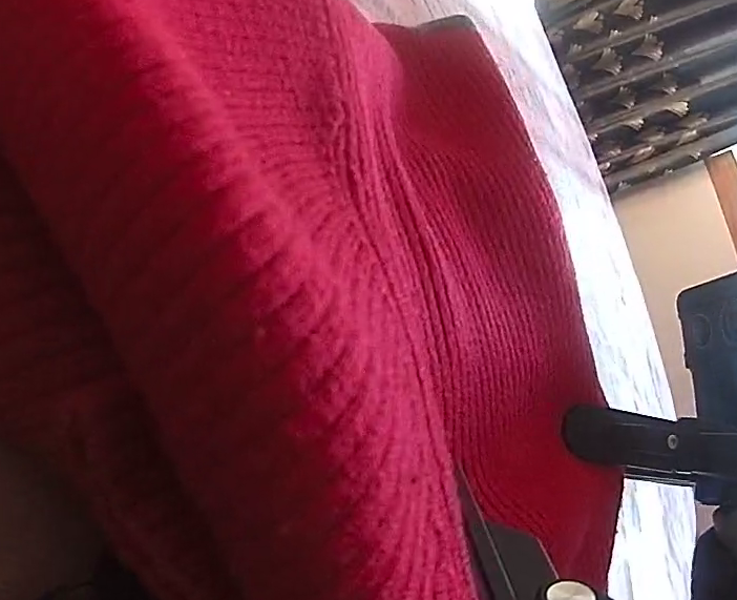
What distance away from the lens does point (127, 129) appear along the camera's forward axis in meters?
0.07

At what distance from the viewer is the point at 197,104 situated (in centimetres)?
7.3

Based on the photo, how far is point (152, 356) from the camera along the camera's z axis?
6.5cm

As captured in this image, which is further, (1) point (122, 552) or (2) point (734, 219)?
(2) point (734, 219)

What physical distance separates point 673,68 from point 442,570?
287.6 centimetres

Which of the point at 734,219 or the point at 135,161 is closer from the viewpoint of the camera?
the point at 135,161

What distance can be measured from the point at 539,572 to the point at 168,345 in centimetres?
6.4

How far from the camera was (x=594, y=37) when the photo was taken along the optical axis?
2.59m

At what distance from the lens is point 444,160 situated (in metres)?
0.19

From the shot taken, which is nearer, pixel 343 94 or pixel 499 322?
pixel 343 94

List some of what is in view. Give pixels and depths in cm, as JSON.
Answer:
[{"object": "red knit garment", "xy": [237, 248], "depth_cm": 6.8}]

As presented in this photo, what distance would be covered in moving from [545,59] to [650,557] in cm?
66.4

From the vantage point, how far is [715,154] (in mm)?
2365

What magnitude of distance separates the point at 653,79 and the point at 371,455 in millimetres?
2857

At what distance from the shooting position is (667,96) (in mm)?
2417

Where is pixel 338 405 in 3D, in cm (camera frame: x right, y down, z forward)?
(-0.3, 1.1, 7.0)

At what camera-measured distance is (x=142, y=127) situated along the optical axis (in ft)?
0.22

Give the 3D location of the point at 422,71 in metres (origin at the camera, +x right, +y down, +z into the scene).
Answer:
(0.020, -0.080, 0.218)
